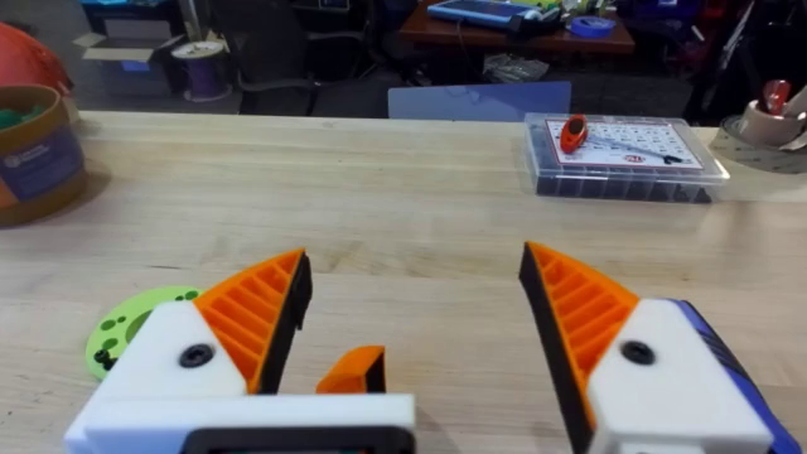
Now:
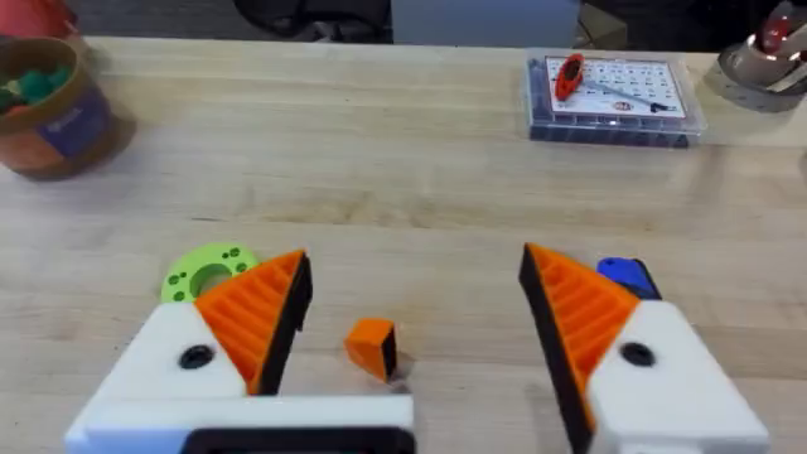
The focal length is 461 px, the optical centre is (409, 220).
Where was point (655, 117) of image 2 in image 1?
[670, 168]
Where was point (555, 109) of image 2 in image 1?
[562, 160]
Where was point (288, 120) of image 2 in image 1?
[275, 177]
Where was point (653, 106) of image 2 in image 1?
[667, 159]
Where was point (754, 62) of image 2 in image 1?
[761, 123]
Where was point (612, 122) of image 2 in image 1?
[625, 173]
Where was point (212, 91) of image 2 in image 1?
[199, 153]
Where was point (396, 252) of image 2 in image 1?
[389, 302]
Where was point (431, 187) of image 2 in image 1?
[431, 237]
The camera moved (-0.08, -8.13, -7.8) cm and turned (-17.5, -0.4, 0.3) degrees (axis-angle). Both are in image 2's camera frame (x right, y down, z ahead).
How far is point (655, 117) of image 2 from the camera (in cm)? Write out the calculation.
In image 1: (670, 168)
Lens distortion: small
With the camera's turn undone = (670, 168) rotated by (17.5, 0.4, -0.3) degrees = (697, 13)
Shift in y = 13 - 117 = -104 px
Pixels from centre = 13 - 220 = -207 px
Depth = (focal length * move down - pixels from centre * move ahead) / shift = (461 * (-8.13) - (-207) * (-7.8)) / (-104) = (-3747.93 - 1614.6) / (-104) = -5362.53 / (-104) = 51.6 cm
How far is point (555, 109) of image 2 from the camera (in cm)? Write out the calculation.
In image 1: (562, 160)
Lens distortion: small
With the camera's turn undone = (562, 160) rotated by (17.5, 0.4, -0.3) degrees = (579, 5)
Shift in y = 5 - 109 = -104 px
Pixels from centre = 5 - 220 = -215 px
Depth = (focal length * move down - pixels from centre * move ahead) / shift = (461 * (-8.13) - (-215) * (-7.8)) / (-104) = (-3747.93 - 1677) / (-104) = -5424.93 / (-104) = 52.2 cm
